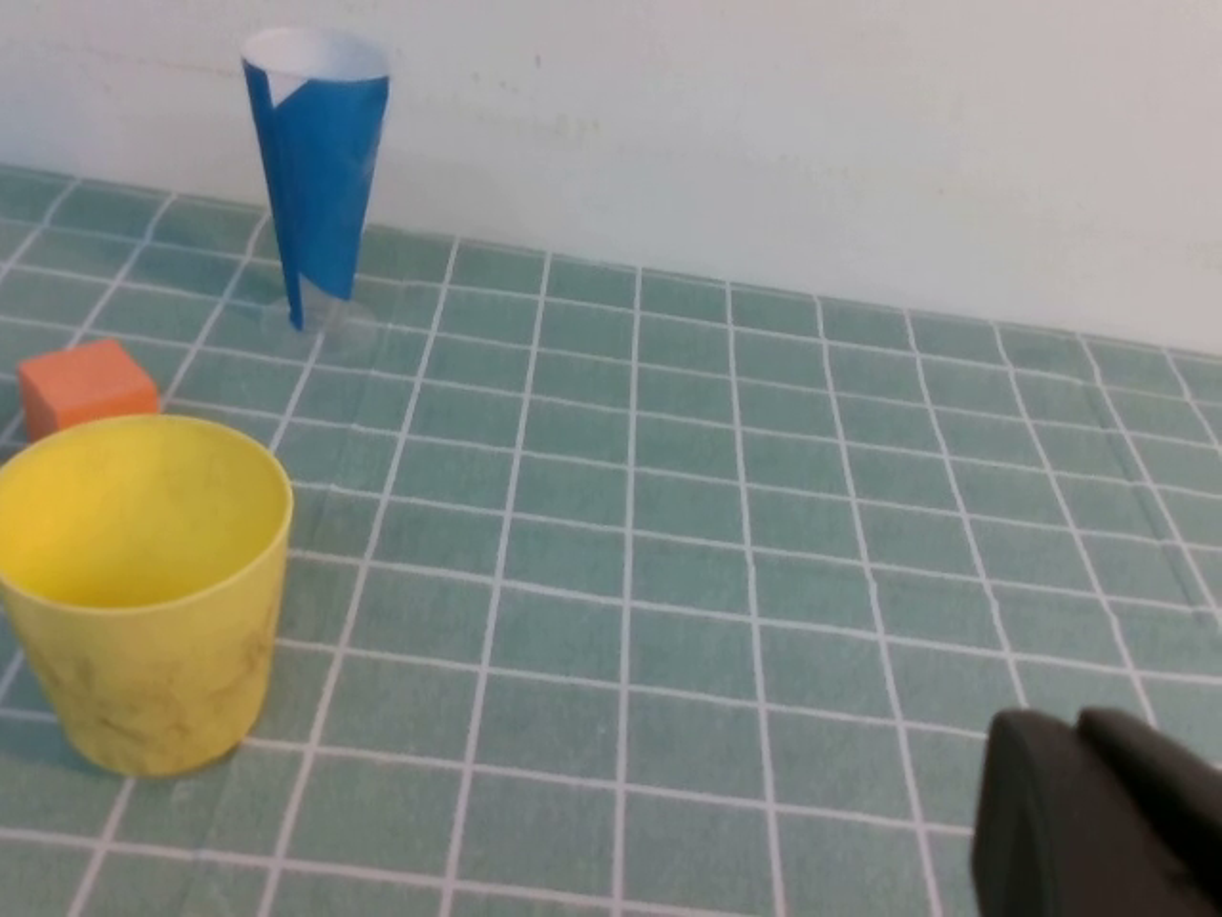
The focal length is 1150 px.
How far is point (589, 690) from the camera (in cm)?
34.6
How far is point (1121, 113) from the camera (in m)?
0.48
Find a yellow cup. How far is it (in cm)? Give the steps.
Pixel: (144, 585)
Edge pixels: (147, 411), (147, 776)
Apparent size = 776 - 411 = 365 px
Real size ≈ 9.3 cm
Depth = focal length * real size / apparent size = 1150 * 9.3 / 365 = 29.3 cm
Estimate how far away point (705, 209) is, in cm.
51.5
